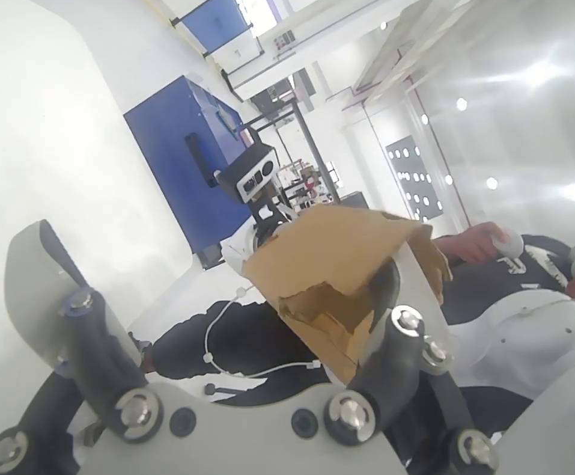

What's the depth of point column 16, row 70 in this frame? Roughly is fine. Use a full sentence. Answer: The camera depth at point column 16, row 70 is 34 centimetres.
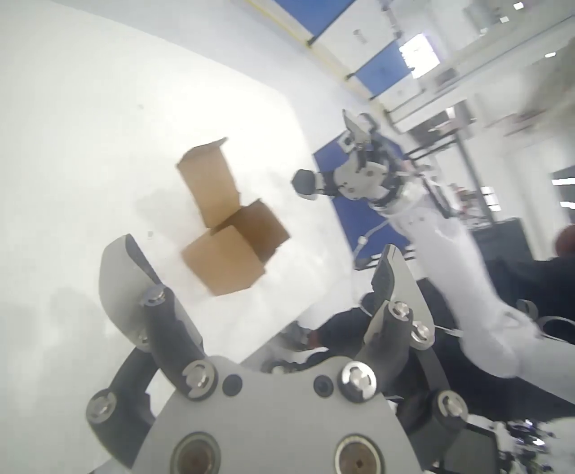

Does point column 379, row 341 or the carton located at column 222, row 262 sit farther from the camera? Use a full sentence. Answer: Comparing point column 379, row 341 with the carton located at column 222, row 262, the object at greater depth is the carton located at column 222, row 262.
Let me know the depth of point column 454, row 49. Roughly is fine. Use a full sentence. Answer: The range from the camera to point column 454, row 49 is 418 centimetres.
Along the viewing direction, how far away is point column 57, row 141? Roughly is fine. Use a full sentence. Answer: The distance between the camera and point column 57, row 141 comes out to 23 centimetres.
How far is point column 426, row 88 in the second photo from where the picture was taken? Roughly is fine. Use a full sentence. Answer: Seen from the camera, point column 426, row 88 in the second photo lies at a depth of 465 centimetres.
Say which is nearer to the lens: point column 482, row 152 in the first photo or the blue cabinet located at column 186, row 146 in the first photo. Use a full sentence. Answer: Weighing point column 482, row 152 in the first photo against the blue cabinet located at column 186, row 146 in the first photo for camera distance, the nearer is the blue cabinet located at column 186, row 146 in the first photo.
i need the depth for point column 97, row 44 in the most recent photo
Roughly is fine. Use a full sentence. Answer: Relative to the camera, point column 97, row 44 in the most recent photo sits at a depth of 30 centimetres.
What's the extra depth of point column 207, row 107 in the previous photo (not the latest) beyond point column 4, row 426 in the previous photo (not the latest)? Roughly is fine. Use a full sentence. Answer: Along the optical axis, point column 207, row 107 in the previous photo (not the latest) lies beyond point column 4, row 426 in the previous photo (not the latest) by 53 centimetres.
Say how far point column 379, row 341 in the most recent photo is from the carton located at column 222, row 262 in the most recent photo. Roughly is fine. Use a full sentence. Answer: The direct distance between point column 379, row 341 in the most recent photo and the carton located at column 222, row 262 in the most recent photo works out to 22 centimetres.
